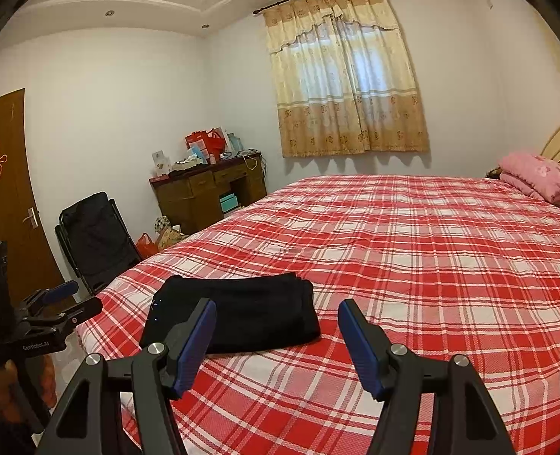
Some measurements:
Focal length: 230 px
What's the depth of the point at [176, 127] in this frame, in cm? roughly 215.5 cm
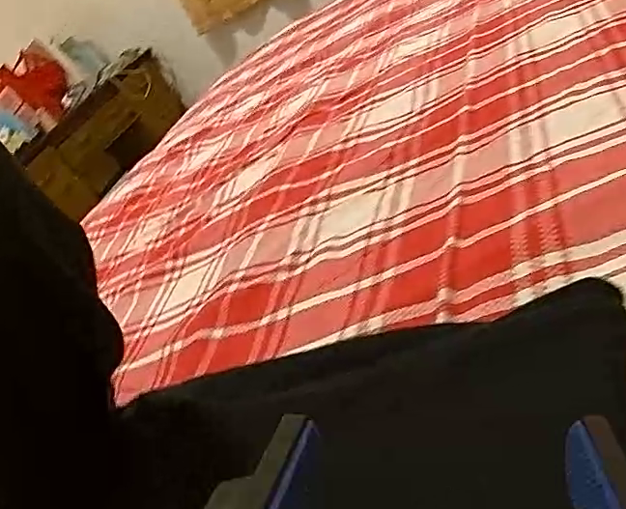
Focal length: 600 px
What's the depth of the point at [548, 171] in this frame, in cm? roughly 28.3 cm
